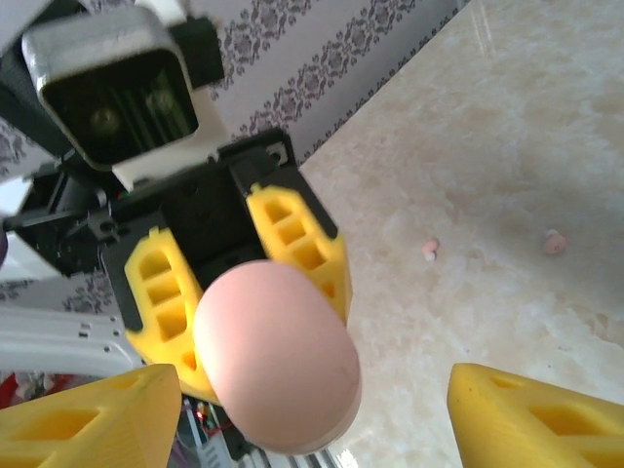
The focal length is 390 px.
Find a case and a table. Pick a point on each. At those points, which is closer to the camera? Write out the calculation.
Case: at (278, 356), depth ≈ 10.1 cm
Table: at (507, 117), depth ≈ 51.5 cm
Comparison: 10.1 < 51.5
Closer to the camera: case
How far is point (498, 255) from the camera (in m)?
0.421
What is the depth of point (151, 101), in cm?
12.4
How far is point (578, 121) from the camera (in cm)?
45.4
